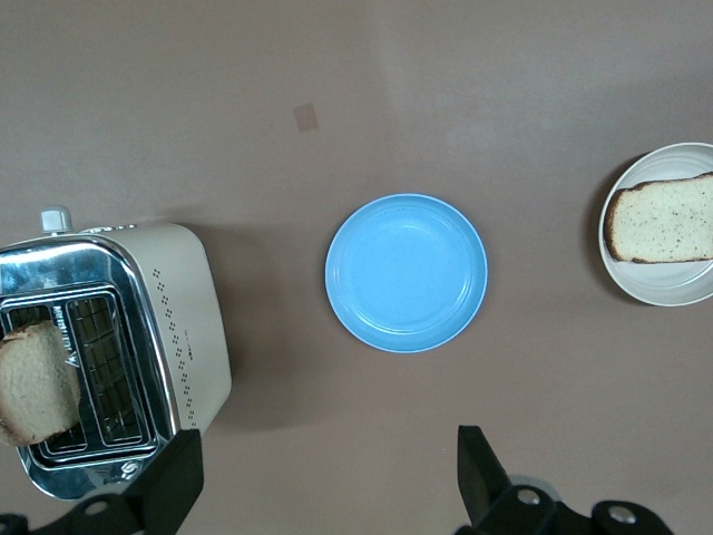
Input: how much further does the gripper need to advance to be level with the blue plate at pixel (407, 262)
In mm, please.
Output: Approx. 385 mm.
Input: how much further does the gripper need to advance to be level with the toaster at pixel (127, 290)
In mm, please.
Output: Approx. 209 mm.
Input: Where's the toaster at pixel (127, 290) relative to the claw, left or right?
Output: Looks like left.
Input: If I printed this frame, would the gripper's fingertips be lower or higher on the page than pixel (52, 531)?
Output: In the frame, the gripper's fingertips appear higher than pixel (52, 531).
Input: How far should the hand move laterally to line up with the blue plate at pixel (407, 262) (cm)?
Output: Around 6.9 cm to the right.
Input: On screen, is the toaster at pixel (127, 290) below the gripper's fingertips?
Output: No.
